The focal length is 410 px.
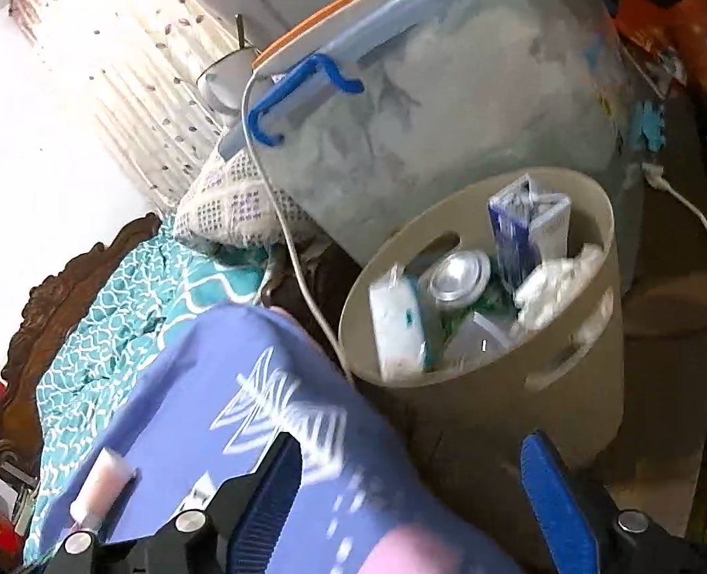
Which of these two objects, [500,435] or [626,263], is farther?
[626,263]

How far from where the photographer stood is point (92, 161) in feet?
7.07

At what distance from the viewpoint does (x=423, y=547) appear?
121 mm

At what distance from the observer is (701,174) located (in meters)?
0.44

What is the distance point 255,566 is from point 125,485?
402mm

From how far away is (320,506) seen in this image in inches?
6.43

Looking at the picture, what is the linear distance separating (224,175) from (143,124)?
160.6 cm

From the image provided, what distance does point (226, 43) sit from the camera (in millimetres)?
1197

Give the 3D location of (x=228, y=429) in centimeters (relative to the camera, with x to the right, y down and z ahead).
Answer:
(-10.0, 10.7, 29.8)

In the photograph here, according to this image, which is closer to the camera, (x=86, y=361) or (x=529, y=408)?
(x=529, y=408)

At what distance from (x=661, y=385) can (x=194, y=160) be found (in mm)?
1987

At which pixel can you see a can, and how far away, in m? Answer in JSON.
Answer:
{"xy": [462, 276], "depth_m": 0.346}

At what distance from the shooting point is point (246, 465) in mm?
237

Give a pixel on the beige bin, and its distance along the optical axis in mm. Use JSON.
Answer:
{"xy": [586, 374], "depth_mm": 216}

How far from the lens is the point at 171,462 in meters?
0.34

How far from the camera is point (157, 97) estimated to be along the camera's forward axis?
1584 millimetres

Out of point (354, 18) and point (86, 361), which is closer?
point (354, 18)

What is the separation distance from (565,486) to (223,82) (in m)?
0.53

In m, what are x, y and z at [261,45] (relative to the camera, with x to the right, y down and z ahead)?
(-0.129, -0.317, 0.464)
